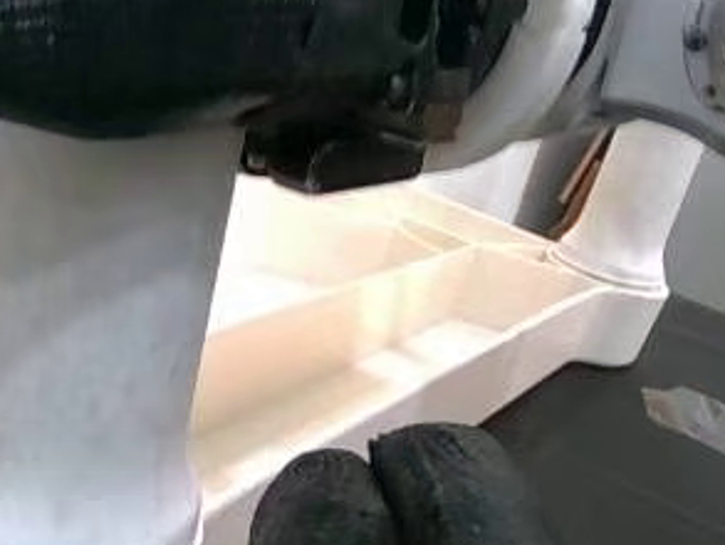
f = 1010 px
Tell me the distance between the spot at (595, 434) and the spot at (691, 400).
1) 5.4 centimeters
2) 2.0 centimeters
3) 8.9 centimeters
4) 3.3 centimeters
3
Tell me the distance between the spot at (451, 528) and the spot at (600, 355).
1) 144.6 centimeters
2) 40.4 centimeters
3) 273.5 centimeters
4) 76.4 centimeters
2
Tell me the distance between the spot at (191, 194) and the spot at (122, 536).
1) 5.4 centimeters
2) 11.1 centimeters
1
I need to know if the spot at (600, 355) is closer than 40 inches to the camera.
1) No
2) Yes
2
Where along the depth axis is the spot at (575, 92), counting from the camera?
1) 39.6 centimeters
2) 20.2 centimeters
2
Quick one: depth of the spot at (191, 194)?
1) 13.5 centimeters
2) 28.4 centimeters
1
